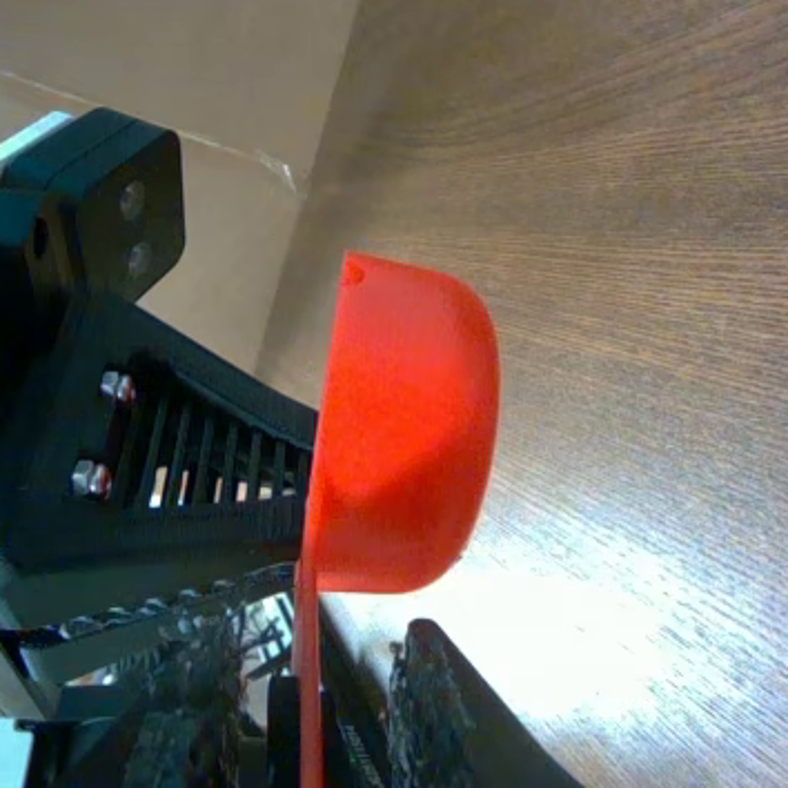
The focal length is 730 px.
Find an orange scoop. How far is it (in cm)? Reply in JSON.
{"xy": [412, 361], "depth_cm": 11.2}
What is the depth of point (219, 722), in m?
0.08
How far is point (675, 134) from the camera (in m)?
0.28
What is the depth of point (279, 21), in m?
0.79
